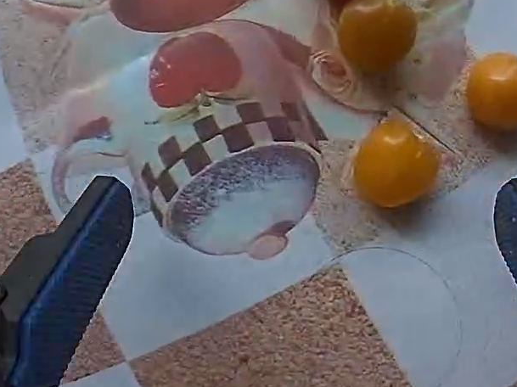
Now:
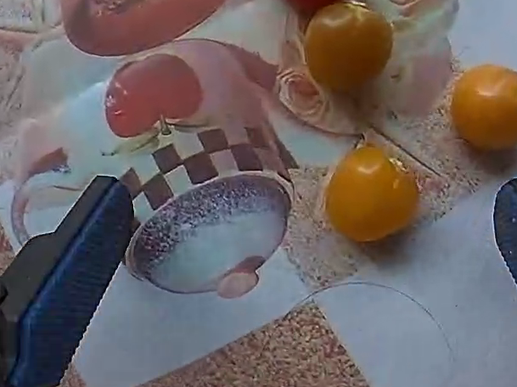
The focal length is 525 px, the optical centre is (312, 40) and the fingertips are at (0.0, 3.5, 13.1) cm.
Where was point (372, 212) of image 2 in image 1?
[395, 180]
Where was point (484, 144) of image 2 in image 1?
[495, 124]
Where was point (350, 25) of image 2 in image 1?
[381, 13]
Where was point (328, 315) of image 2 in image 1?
[350, 277]
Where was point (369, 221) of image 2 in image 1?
[392, 189]
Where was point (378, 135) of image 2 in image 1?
[400, 113]
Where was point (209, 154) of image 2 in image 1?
[246, 125]
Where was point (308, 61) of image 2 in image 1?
[340, 44]
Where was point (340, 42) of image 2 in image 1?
[372, 28]
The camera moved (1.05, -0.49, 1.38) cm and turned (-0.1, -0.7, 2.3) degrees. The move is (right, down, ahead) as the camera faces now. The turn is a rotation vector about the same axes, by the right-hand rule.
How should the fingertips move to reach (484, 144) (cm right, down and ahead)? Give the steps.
In image 1: (495, 124)
Lens distortion: significant, but it mostly cancels in the depth
Without the rotation = (495, 124) rotated by (0.1, 0.7, -2.3) degrees = (505, 116)
Disparity in y = 116 - 144 = -28 px
Pixels from centre = 116 - 40 = 76 px
Depth = (focal length * move down - pixels from centre * move ahead) / disparity = (525 * (-0.49) - 76 * 1.38) / (-28) = (-257.25 - 104.88) / (-28) = -362.13 / (-28) = 12.9 cm
Right of the camera ~ 4.4 cm
Down from the camera ~ 2.7 cm
From the fingertips = (right, down, depth) - fingertips = (4.4, 2.7, 12.9) - (0.0, 3.5, 13.1) = (4.4, -0.8, -0.2) cm
Between the fingers? maybe
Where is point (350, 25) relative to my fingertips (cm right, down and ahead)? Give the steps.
In image 1: (381, 13)
Lens distortion: small
Without the rotation = (381, 13) rotated by (0.1, 0.7, -2.3) degrees = (386, 9)
Disparity in x = 386 - 350 = 36 px
Pixels from centre = 386 - 312 = 74 px
Depth = (focal length * move right - pixels from centre * move ahead) / disparity = (525 * 1.05 - 74 * 1.38) / 36 = (551.25 - 102.12) / 36 = 449.13 / 36 = 12.5 cm
Right of the camera = (x - centre x) * depth / focal length = (350 - 312) * 12.5 / 525 = 0.9 cm
Down from the camera = (y - centre y) * depth / focal length = (25 - 40) * 12.5 / 525 = -0.4 cm
From the fingertips = (right, down, depth) - fingertips = (0.9, -0.4, 12.5) - (0.0, 3.5, 13.1) = (0.9, -3.9, -0.6) cm
Between the fingers? no
